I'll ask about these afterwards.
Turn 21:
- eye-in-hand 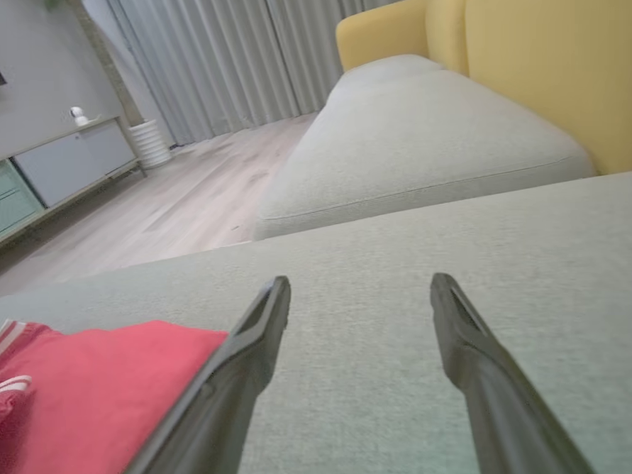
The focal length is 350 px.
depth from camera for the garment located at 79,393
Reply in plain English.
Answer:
The garment located at 79,393 lies at roughly 20.5 cm from the camera.
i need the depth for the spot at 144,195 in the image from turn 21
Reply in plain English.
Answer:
The spot at 144,195 in the image from turn 21 appears at a camera distance of 247.7 cm.
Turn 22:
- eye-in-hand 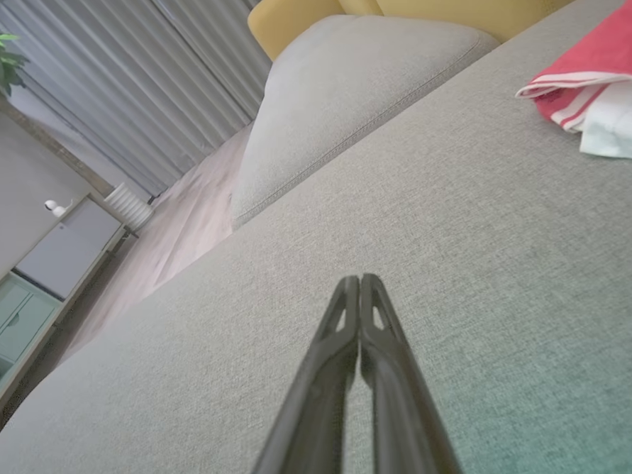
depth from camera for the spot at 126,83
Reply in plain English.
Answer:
In camera coordinates, the spot at 126,83 has a depth of 346.5 cm.
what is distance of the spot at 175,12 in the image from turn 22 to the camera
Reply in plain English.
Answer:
The distance from the camera to the spot at 175,12 in the image from turn 22 is 317.3 cm.
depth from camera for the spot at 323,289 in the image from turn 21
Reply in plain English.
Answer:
The spot at 323,289 in the image from turn 21 has a depth from the camera of 27.0 cm.
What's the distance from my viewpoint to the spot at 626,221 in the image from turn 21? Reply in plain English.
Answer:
The estimated depth of the spot at 626,221 in the image from turn 21 from the camera is 24.1 cm.
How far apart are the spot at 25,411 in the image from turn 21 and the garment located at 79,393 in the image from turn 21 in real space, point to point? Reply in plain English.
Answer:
The garment located at 79,393 in the image from turn 21 lies at a distance from the spot at 25,411 in the image from turn 21 of about 3.3 cm.
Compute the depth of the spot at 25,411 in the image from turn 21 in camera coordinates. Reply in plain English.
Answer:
Judging by eye, the spot at 25,411 in the image from turn 21 is 20.5 cm from the camera.
